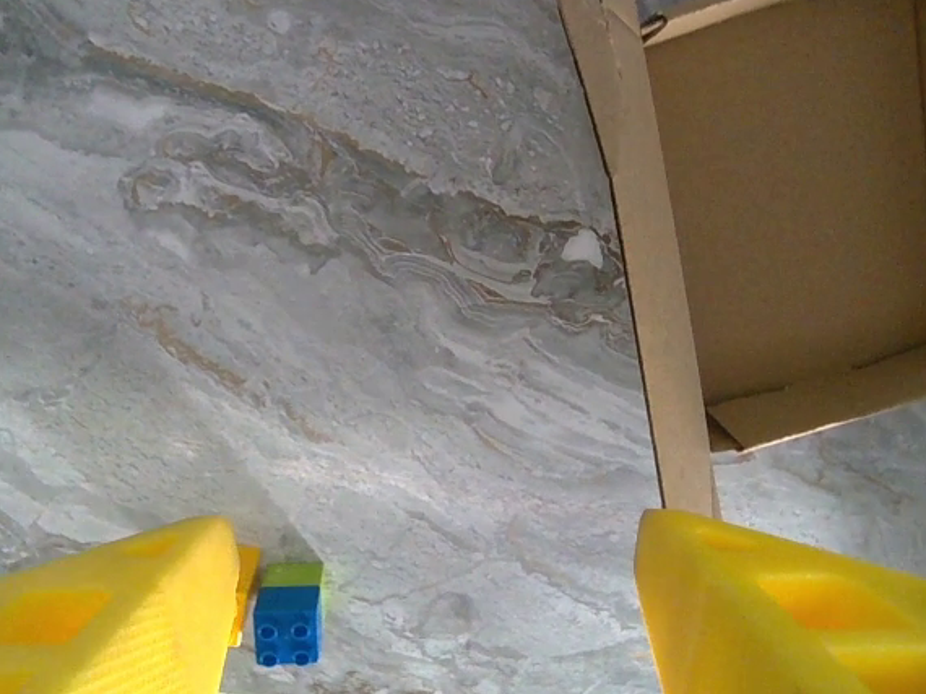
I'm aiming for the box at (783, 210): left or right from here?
right

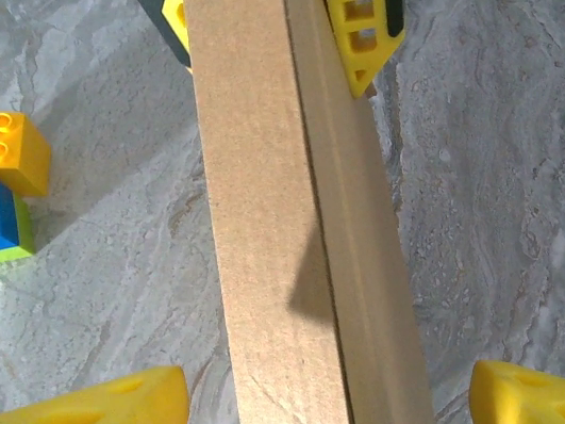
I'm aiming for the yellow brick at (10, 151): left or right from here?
left

